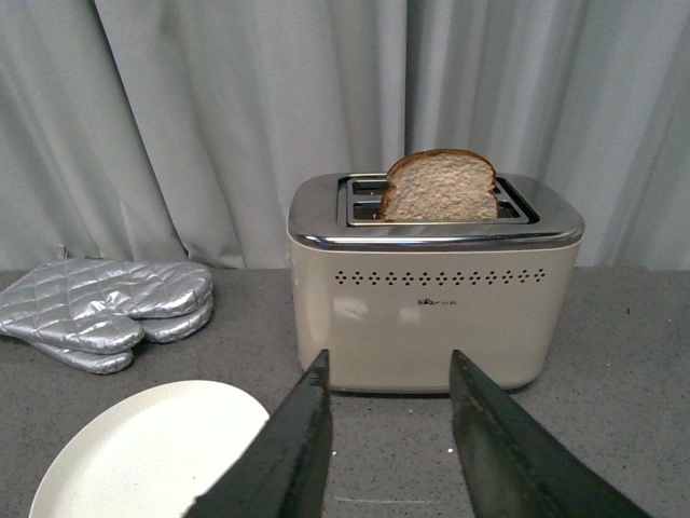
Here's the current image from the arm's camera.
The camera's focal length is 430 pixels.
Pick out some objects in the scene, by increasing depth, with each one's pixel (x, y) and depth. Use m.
beige toaster: [390, 304], 0.358 m
bread slice: [438, 185], 0.370 m
white plate: [157, 449], 0.381 m
silver oven mitt: [87, 314], 0.493 m
gray curtain: [138, 130], 0.527 m

